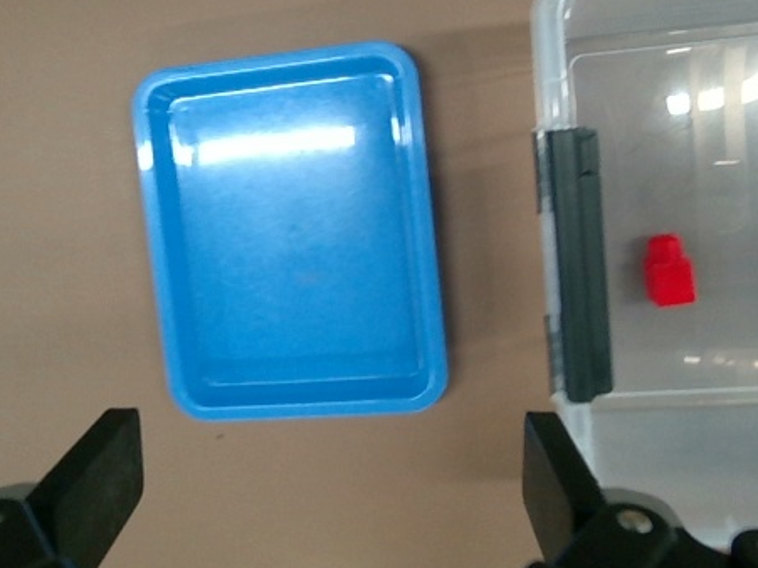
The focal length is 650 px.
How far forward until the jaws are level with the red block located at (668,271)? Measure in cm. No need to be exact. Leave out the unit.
37
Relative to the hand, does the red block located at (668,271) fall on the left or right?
right
